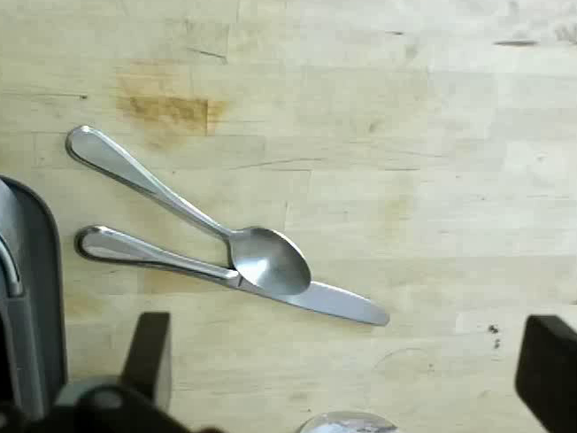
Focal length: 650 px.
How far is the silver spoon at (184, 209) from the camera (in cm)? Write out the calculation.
Real size ≈ 20.2 cm
Edge pixels: (66, 138), (309, 284)
Size in the image = √((309 - 66)² + (284 - 138)²) = 283 px
Distance from the camera = focal length × real size / size in the image = 650 × 20.2 / 283 = 46.4 cm
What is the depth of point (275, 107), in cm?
42.5
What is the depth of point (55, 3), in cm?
37.4
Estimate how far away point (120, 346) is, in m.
0.48
